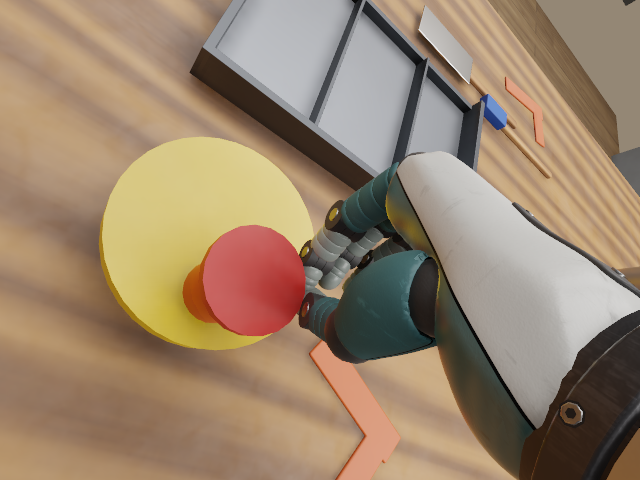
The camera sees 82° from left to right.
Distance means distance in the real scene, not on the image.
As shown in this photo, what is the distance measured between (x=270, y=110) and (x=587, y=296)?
0.30m

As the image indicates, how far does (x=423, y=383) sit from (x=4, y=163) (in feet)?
1.31

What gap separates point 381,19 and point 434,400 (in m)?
0.46

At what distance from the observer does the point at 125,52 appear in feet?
0.93

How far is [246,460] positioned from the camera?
10.62 inches

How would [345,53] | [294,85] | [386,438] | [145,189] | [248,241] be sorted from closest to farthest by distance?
[248,241] → [145,189] → [386,438] → [294,85] → [345,53]

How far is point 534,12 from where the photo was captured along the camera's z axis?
3.41 m

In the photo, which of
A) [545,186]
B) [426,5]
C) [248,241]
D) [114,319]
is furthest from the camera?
[545,186]

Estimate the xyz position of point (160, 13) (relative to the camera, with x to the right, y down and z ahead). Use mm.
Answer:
(-133, -189, 305)

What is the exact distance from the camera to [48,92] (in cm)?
24.6

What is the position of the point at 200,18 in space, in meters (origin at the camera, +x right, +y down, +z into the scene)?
(-0.106, -0.197, 0.327)

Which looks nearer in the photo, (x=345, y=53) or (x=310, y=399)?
(x=310, y=399)

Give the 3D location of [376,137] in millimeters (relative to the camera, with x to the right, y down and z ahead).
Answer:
(65, -118, 421)

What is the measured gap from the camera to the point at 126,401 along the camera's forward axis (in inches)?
9.25

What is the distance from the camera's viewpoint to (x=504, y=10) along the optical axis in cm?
300.0

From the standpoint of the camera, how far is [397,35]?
47.1cm

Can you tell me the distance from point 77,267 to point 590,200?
0.93m

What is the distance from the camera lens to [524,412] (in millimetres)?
65

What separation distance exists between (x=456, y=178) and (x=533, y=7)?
173.47 inches

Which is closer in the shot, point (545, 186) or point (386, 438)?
point (386, 438)

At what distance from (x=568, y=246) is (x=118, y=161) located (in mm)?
275

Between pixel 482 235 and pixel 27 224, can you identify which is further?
pixel 27 224

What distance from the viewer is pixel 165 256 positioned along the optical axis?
0.21 metres
